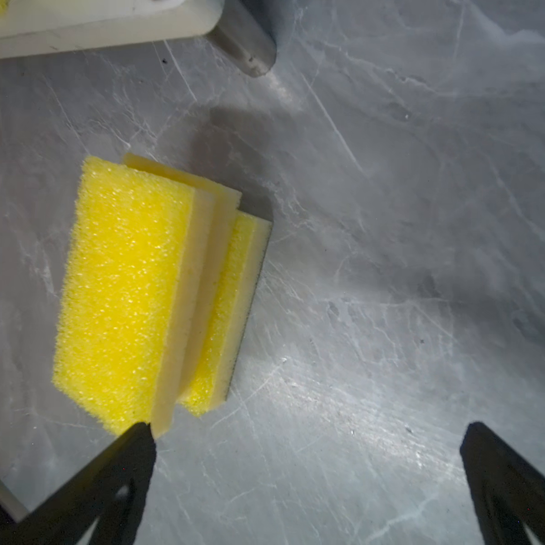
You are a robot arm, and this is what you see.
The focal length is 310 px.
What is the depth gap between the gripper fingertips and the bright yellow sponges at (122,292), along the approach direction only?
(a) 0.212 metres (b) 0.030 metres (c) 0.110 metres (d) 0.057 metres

d

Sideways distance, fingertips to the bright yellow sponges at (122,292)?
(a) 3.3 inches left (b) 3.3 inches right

a

